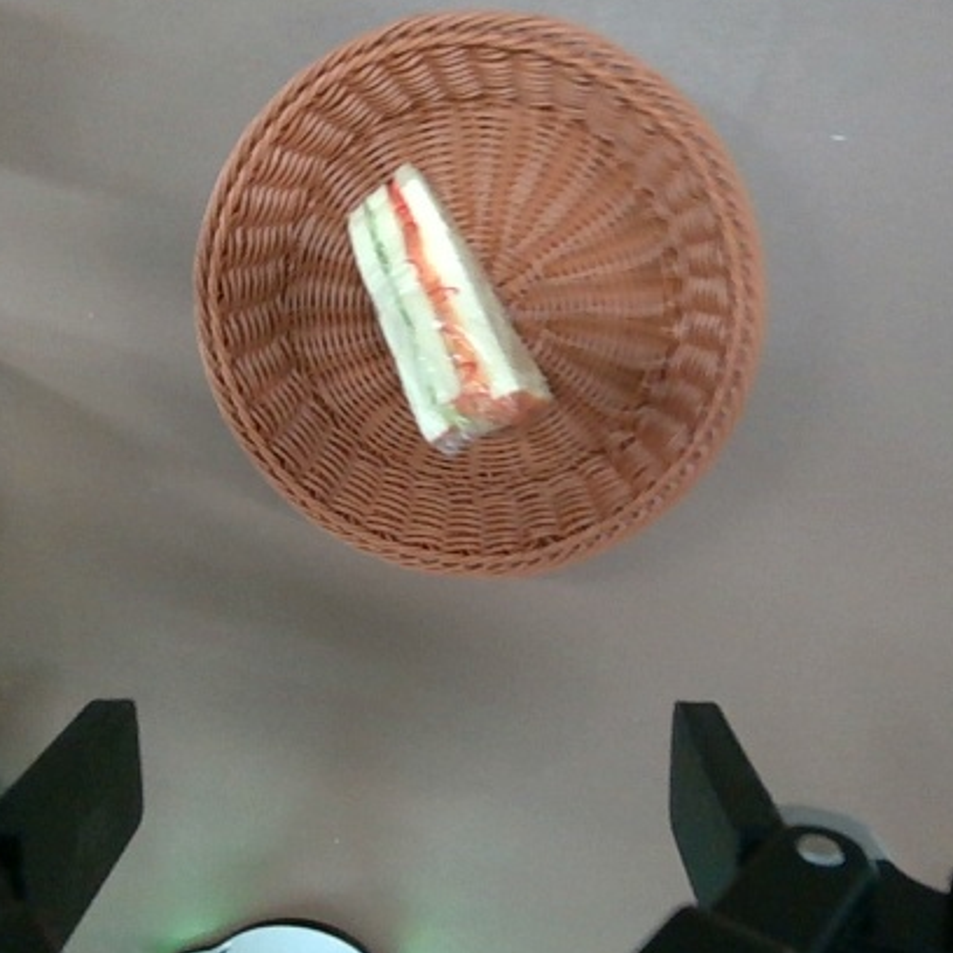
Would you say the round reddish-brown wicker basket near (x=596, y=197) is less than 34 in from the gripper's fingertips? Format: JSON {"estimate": true}
